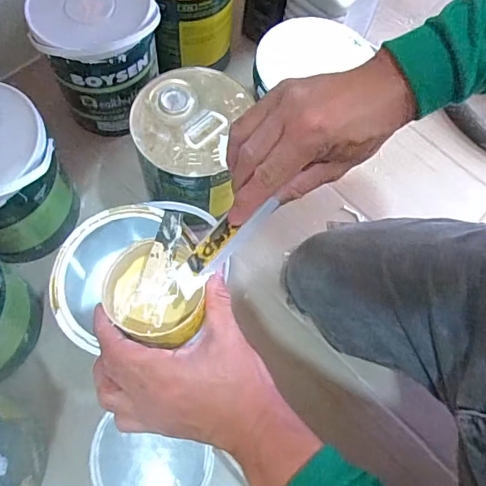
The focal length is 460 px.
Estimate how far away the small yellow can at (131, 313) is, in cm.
39.0
